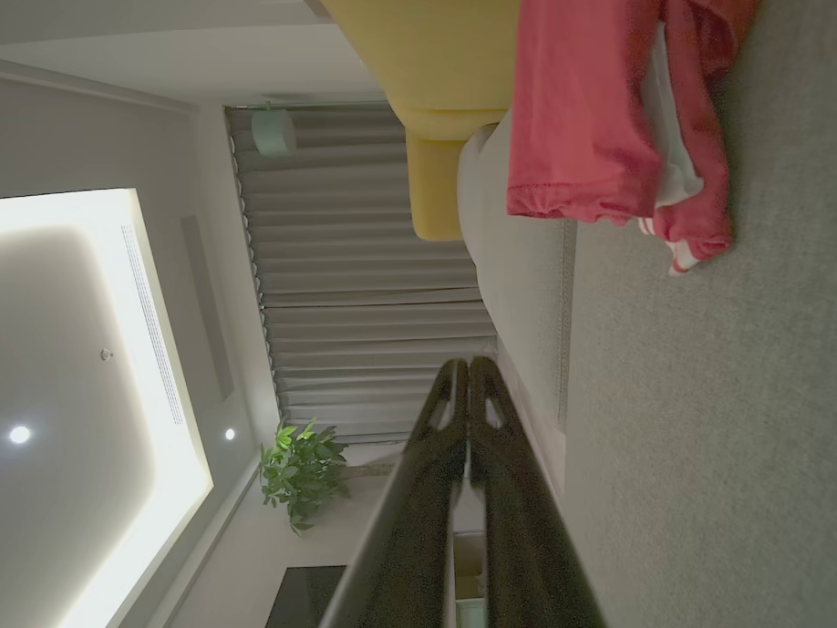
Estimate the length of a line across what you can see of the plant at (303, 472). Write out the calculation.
Real span ≈ 71.1 cm
Edge pixels: (300, 433), (308, 527)
Apparent span = √((308 - 300)² + (527 - 433)²) = 94 px
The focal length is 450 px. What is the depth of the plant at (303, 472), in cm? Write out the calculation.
Depth = focal length · real span / apparent span = 450 · 71.1 / 94 = 340.4 cm
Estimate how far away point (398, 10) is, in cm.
54.1
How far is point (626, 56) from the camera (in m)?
0.157
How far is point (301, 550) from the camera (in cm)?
310.1
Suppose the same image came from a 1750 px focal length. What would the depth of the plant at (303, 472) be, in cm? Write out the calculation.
Depth = focal length · real span / apparent span = 1750 · 71.1 / 94 = 1323.7 cm
